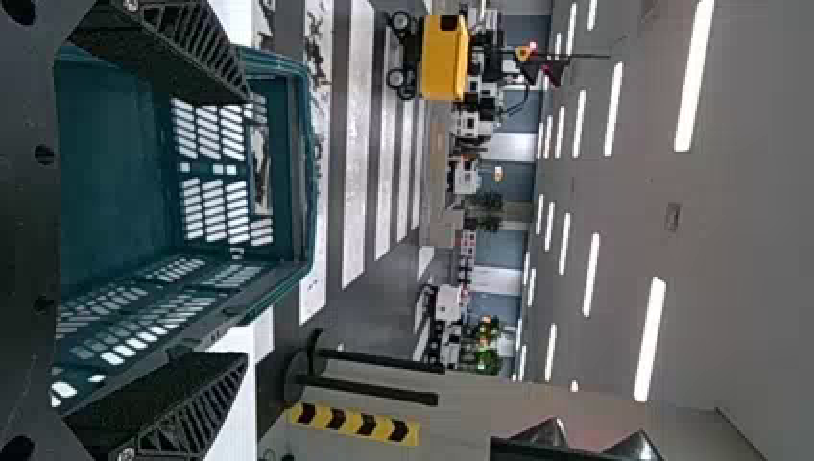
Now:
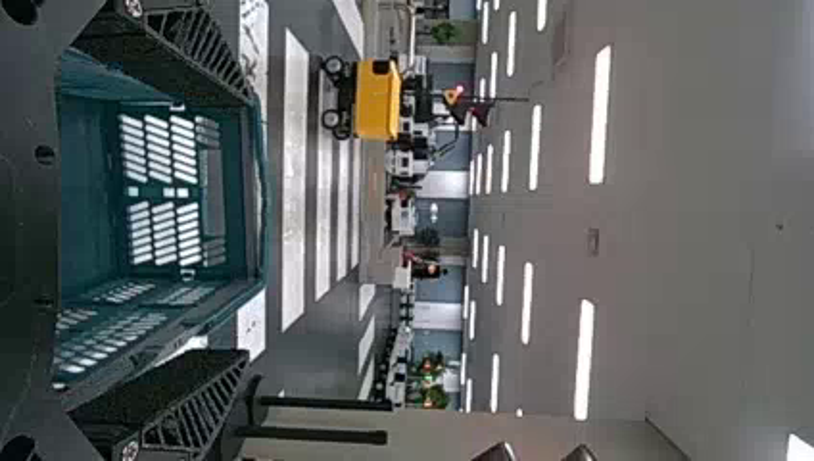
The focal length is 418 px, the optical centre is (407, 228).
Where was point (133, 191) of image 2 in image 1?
[184, 166]
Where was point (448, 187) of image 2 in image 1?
[514, 149]
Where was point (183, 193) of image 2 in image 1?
[231, 170]
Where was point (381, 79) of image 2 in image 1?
[448, 36]
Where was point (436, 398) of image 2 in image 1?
[489, 362]
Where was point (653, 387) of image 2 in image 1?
[728, 376]
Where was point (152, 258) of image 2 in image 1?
[204, 234]
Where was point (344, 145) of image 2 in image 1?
[409, 105]
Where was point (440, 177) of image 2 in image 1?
[507, 139]
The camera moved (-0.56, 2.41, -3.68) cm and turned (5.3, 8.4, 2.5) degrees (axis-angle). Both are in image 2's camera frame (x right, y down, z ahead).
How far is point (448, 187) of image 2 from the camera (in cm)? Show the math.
Match in image 1: (514, 149)
Lens distortion: small
Corrected for the turn = (514, 149) rotated by (-5.3, -8.4, -2.5) degrees = (447, 187)
Parallax in x = 447 - 448 = -1 px, too small to triangulate
Depth by eye ~ 1395.6 cm
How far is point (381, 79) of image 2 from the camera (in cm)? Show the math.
Match in image 1: (448, 36)
Lens distortion: small
Corrected for the turn = (448, 36) rotated by (-5.3, -8.4, -2.5) degrees = (379, 81)
Parallax in x = 379 - 381 = -2 px, too small to triangulate
Depth by eye ~ 399.2 cm
